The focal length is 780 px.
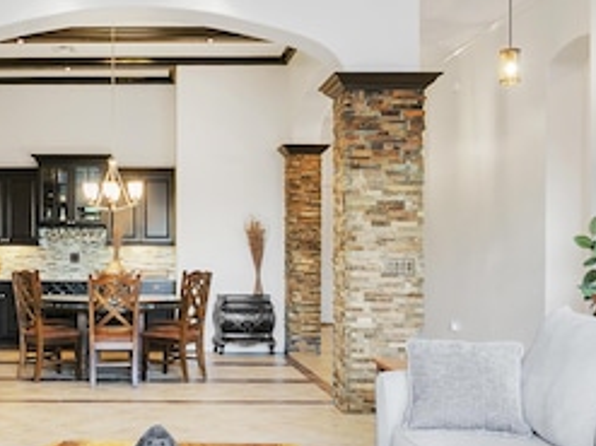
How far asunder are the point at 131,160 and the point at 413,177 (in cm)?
459

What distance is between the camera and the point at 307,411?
5.77 metres

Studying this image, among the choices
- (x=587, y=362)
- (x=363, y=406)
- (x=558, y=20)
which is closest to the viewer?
(x=587, y=362)

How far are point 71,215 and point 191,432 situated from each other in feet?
16.9

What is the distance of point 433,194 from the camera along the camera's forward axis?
376 inches

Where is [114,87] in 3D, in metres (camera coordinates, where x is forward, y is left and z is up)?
(9.71, 2.30, 1.69)

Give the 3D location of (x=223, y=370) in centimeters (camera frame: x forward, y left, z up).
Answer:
(772, 75, -147)

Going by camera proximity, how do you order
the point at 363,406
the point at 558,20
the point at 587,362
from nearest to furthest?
the point at 587,362
the point at 363,406
the point at 558,20

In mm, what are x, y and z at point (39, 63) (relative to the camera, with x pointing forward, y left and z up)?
(8737, 2948, 1829)

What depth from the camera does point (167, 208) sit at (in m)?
9.59

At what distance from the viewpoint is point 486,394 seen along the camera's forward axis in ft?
10.3

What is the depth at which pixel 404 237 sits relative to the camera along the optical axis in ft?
20.2

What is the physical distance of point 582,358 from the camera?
9.88 feet

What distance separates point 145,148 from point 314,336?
3114mm

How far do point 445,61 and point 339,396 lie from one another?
184 inches

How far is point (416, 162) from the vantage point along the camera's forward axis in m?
6.21

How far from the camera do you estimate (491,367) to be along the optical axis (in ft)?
10.5

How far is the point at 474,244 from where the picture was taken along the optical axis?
27.7ft

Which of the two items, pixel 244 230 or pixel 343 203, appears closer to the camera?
pixel 343 203

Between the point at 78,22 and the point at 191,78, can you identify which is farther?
the point at 191,78

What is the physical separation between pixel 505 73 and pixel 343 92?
46.5 inches

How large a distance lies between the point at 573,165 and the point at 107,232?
5.19 metres
